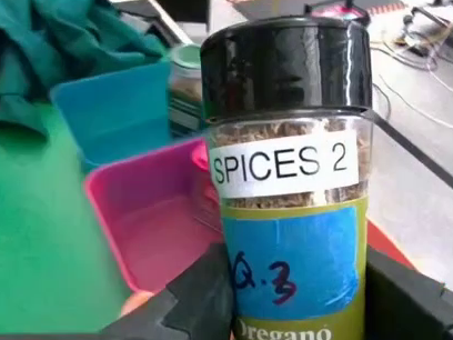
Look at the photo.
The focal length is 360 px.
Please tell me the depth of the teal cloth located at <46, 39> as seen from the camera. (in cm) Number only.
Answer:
42.9
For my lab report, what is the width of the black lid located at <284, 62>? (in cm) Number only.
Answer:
1.9
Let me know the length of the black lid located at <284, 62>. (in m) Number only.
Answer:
0.040
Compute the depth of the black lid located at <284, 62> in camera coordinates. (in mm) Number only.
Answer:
76
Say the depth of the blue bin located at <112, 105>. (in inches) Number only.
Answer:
15.9
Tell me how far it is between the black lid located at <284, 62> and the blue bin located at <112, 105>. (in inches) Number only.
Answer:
14.9
